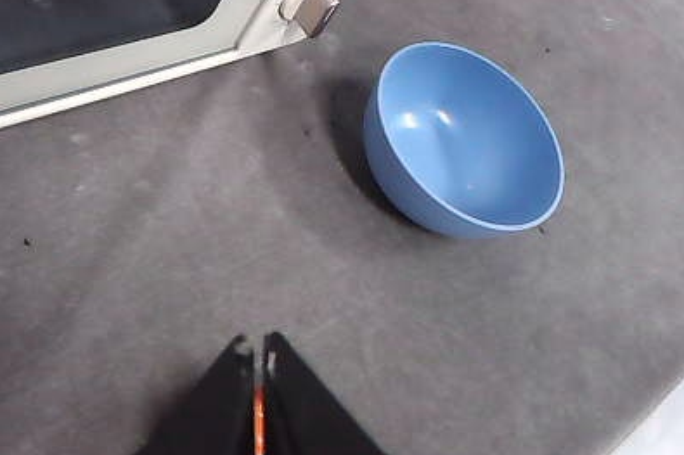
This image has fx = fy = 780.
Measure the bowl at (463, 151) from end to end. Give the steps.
Physical size ≈ 13.1 cm
Opposite edges: (383, 71), (536, 224)
Size in pixels = √((536 − 383)² + (224 − 71)²) = 216 px
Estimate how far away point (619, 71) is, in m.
0.683
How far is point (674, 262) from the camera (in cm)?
58.2
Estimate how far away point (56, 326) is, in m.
0.375
